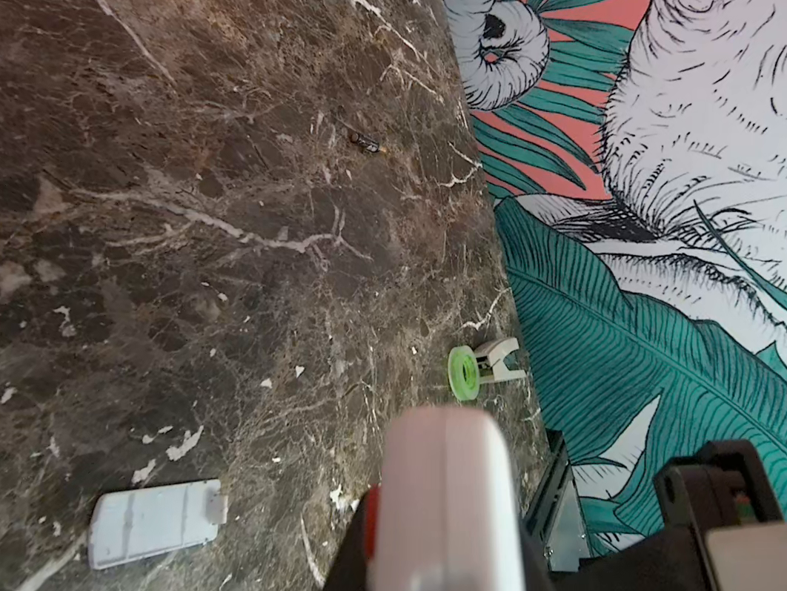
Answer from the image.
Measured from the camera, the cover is 218 millimeters away.
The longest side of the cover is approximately 60 millimeters.
